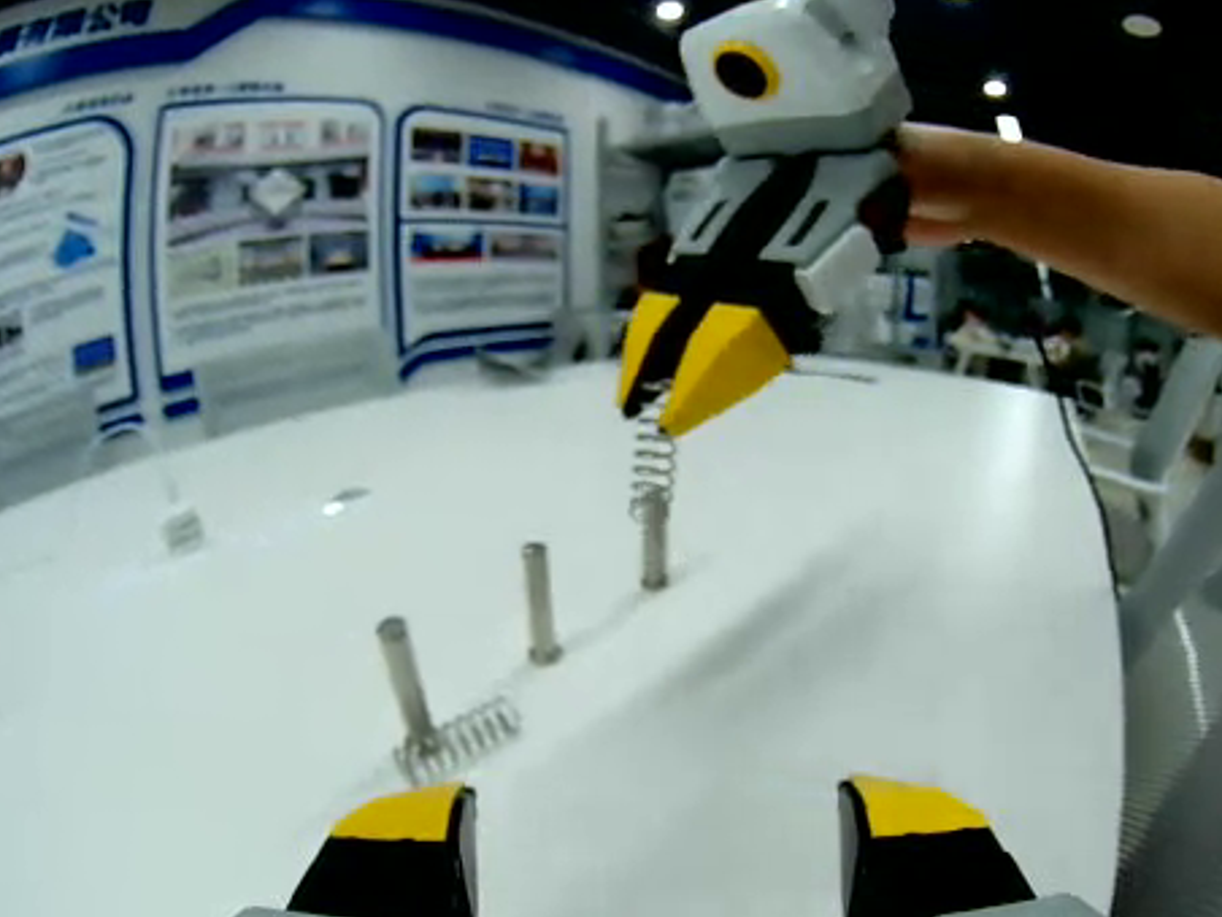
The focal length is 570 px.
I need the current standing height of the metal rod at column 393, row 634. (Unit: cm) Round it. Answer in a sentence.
I'd say 6 centimetres.
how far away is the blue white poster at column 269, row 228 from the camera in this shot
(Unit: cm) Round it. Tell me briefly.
About 155 centimetres.
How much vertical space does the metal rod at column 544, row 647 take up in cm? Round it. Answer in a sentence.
It stands 6 centimetres high.
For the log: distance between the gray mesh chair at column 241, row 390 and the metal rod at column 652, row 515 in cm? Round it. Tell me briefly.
Just about 95 centimetres.
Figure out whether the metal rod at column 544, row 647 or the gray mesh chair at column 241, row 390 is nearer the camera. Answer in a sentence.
The metal rod is nearer the lens.
